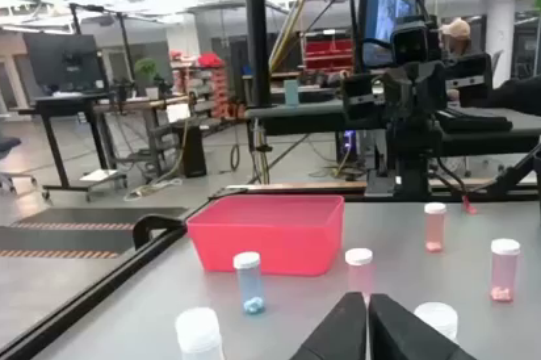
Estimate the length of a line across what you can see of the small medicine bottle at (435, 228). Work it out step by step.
Actual span ≈ 7.3 cm
Endpoints: (435, 202), (435, 251)
Span in the image = 251 − 202 = 49 px
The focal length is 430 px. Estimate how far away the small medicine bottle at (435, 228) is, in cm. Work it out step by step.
Distance = focal length × actual span ÷ span in the image = 430 × 7.3 ÷ 49 = 64.1 cm
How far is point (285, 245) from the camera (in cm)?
56.5
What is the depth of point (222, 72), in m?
4.282
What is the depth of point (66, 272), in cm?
217.2
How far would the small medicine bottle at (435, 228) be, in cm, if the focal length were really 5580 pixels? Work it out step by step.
Distance = focal length × actual span ÷ span in the image = 5580 × 7.3 ÷ 49 = 831.3 cm
